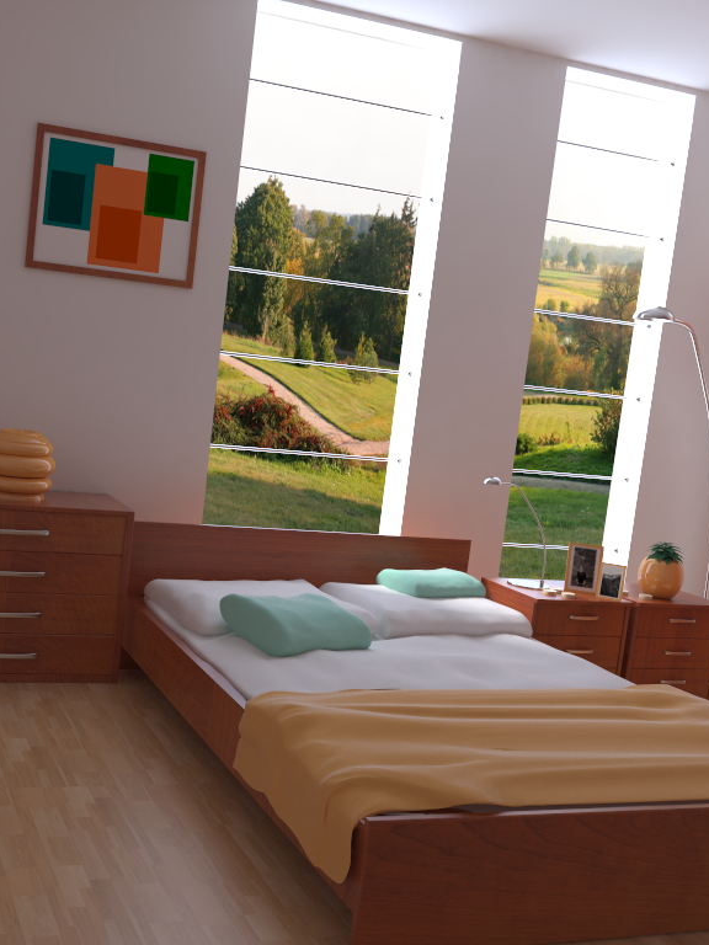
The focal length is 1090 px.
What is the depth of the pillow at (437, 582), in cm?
415.2
